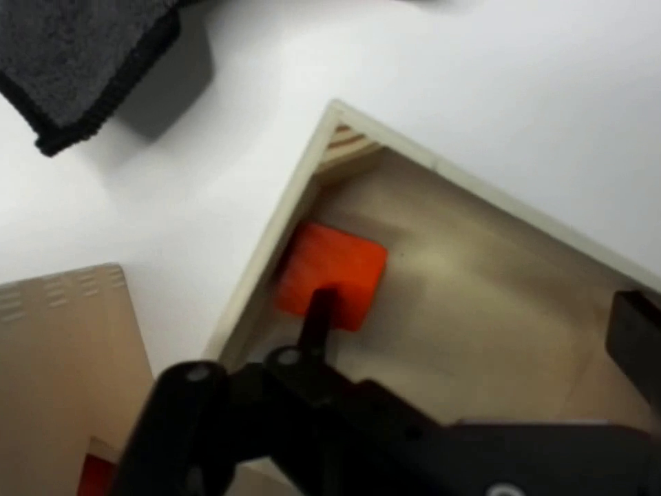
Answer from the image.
How far away does pixel (611, 210) sit from the point where this was shot?
(A) 1638mm
(B) 189mm
(C) 388mm
(D) 797mm
Answer: B
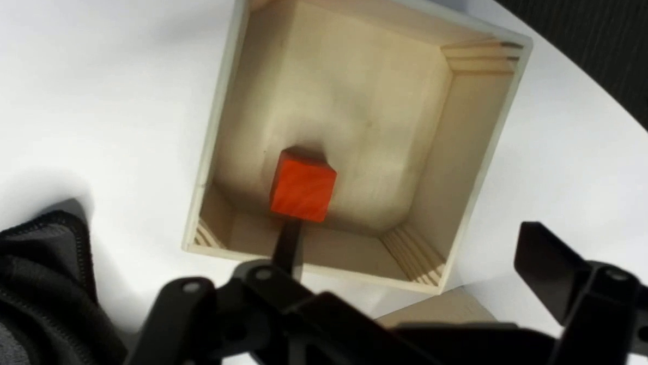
How far away does pixel (345, 182) sit from the point where this was shot?
(A) 248mm
(B) 529mm
Answer: A
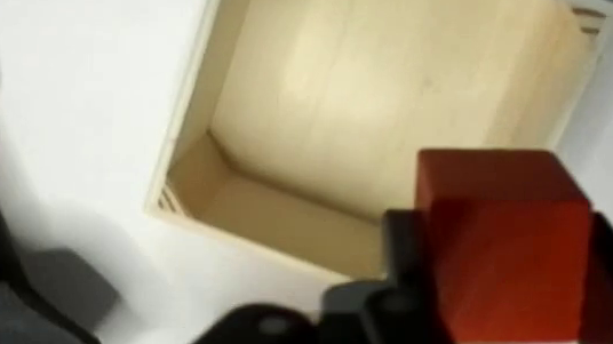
How far away does the orange block at (508, 263) sit from the point where this was shot?
(A) 40mm
(B) 79mm
(C) 155mm
Answer: C
